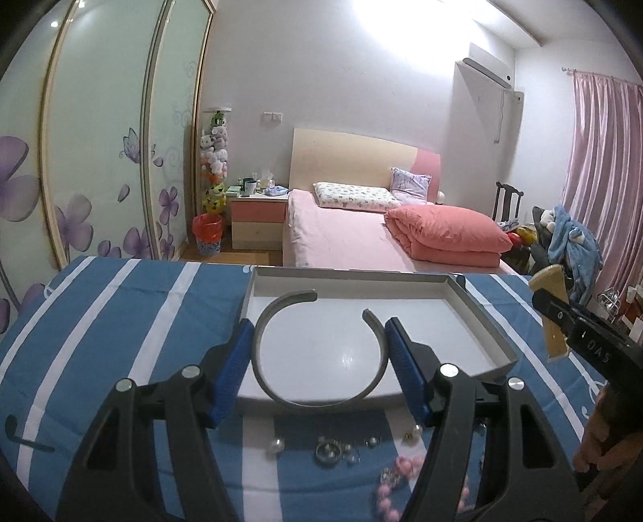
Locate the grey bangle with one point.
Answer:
(322, 353)

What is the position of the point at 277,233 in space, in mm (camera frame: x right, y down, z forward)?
(-344, -231, 1954)

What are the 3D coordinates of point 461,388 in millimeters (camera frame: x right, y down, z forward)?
(44, 40, 61)

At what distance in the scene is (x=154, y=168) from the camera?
1.192 metres

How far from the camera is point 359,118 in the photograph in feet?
6.290

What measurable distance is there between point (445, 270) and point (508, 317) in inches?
34.91

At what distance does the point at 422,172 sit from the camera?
2142 mm

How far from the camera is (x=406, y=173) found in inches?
80.72

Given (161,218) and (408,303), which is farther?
(161,218)

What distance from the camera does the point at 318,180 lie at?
2.060 m

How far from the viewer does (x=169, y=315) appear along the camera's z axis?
27.1cm

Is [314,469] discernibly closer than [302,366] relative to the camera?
Yes

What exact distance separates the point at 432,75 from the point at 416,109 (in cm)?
46.7

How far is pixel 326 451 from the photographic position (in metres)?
0.157

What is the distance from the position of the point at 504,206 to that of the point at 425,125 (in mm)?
1182

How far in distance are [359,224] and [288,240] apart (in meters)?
0.462

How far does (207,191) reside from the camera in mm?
1854

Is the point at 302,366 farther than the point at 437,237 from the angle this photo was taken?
No

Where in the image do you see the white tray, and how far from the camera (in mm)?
[478,317], 304 mm
